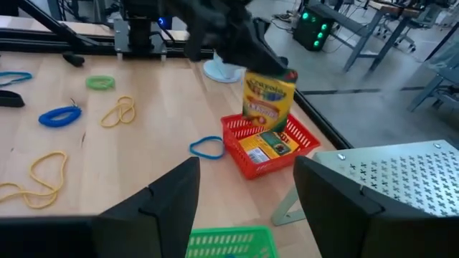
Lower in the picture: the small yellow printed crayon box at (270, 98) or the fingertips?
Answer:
the fingertips
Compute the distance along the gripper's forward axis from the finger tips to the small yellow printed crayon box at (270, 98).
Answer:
~8.5 inches
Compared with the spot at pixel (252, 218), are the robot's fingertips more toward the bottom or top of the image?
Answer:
top
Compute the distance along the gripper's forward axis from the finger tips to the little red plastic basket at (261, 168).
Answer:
~9.3 inches
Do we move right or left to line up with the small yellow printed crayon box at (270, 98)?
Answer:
right
